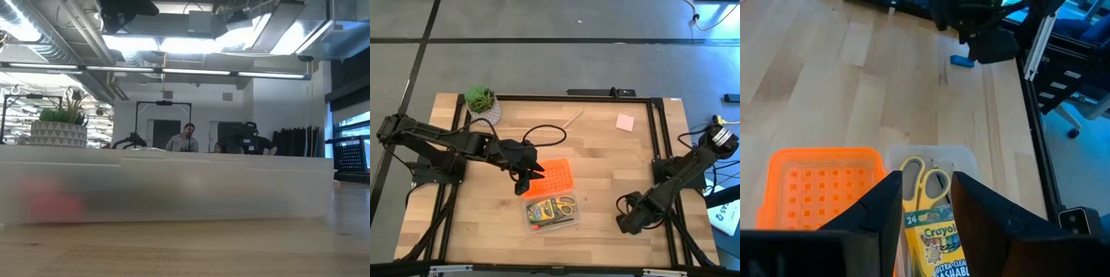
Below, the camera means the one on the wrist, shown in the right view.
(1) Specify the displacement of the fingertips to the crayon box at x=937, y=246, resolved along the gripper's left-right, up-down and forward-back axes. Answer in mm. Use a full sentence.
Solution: The gripper-frame move from the fingertips to the crayon box at x=937, y=246 is 26 mm to the right, 152 mm down and 126 mm forward.
